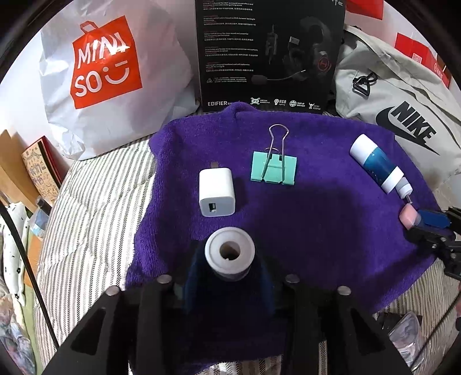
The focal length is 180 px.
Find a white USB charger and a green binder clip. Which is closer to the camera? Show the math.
White USB charger: at (216, 192), depth ≈ 12.5 cm
Green binder clip: at (274, 170), depth ≈ 15.7 cm
Compare the depths: 12.5 < 15.7
Closer: white USB charger
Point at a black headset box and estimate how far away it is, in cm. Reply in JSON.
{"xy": [268, 52], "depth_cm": 17.0}
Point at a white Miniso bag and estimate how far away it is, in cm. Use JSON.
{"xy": [107, 78], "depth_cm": 11.0}
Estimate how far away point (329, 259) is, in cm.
12.0
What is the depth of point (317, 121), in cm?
18.3
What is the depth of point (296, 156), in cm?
18.2
